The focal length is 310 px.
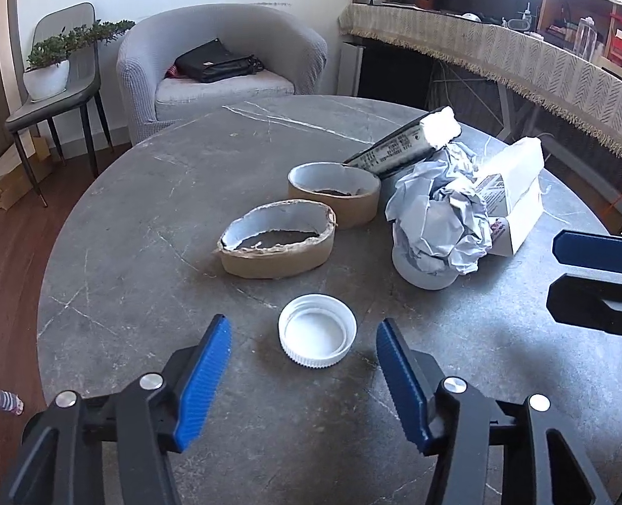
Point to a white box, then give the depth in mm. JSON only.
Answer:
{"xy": [515, 197], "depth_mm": 146}

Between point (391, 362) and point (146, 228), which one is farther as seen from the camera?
point (146, 228)

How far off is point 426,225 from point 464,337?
0.057m

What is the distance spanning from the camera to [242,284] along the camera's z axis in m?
0.145

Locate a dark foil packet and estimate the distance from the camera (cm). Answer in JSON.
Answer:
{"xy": [407, 143], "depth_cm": 16.1}

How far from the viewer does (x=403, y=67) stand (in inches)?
52.88

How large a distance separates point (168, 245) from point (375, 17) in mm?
1502

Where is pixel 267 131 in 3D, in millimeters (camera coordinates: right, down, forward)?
(-41, -114, 274)

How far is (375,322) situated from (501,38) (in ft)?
3.247

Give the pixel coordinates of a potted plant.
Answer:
(53, 71)

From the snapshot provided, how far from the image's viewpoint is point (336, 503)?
79 millimetres

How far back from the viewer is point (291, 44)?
2.992 ft

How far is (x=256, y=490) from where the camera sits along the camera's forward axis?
8.1cm

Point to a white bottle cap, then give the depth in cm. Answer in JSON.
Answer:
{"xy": [317, 337], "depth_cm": 12.7}

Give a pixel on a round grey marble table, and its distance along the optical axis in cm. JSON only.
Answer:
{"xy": [154, 172], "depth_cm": 21.2}

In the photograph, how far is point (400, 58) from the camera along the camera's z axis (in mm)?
1304

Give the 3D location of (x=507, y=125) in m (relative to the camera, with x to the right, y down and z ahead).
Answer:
(0.771, -0.488, 0.963)

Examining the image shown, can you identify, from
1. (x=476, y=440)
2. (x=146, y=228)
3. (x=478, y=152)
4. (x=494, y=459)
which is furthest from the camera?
(x=478, y=152)

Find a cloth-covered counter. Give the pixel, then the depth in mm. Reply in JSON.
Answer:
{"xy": [533, 56], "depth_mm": 556}

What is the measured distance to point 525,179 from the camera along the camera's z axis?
15.0 cm

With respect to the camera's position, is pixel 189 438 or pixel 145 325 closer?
pixel 189 438

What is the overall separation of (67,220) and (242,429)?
0.182m

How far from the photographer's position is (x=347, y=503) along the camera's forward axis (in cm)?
7.9
